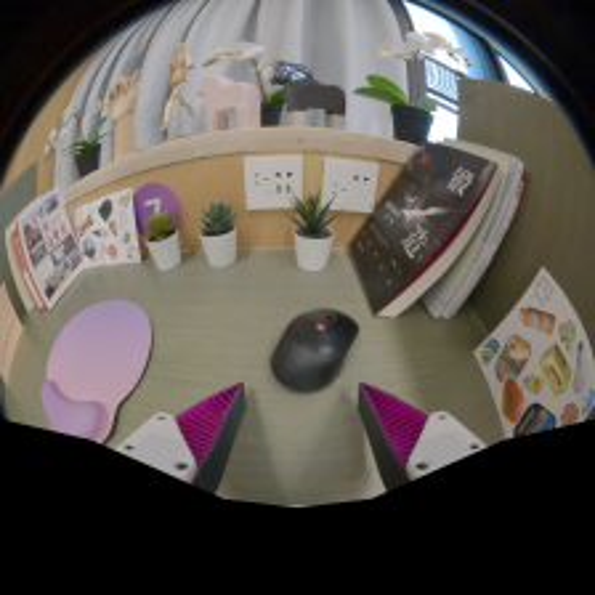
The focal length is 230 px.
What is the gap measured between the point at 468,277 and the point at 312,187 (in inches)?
10.36

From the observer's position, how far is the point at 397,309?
272 millimetres

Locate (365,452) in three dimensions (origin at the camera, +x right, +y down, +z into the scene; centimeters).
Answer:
(5.6, 13.0, 15.6)

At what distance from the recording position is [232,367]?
0.724 ft

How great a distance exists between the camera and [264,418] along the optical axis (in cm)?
18.2

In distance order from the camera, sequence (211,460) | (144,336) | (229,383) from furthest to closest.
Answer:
1. (144,336)
2. (229,383)
3. (211,460)

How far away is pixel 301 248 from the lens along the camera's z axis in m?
0.333

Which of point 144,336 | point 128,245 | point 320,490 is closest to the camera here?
point 320,490

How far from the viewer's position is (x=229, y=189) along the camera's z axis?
1.094ft

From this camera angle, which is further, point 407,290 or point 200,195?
point 200,195

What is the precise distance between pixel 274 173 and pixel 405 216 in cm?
19.9

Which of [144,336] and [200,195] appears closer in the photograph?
[144,336]

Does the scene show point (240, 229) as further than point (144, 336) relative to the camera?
Yes

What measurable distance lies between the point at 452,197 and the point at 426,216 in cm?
4.5

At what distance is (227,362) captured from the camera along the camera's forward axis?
8.88 inches

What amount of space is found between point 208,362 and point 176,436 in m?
0.151

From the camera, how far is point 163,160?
11.19 inches

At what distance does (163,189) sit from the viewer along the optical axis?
0.319 metres

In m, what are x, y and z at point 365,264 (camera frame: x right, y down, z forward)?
(0.101, -0.049, 0.337)

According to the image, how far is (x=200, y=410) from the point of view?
11.0 cm

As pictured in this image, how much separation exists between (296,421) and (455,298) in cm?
24.7

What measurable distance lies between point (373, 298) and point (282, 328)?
124 mm

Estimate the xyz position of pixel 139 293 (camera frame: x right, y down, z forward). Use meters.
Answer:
(-0.250, -0.005, 0.305)
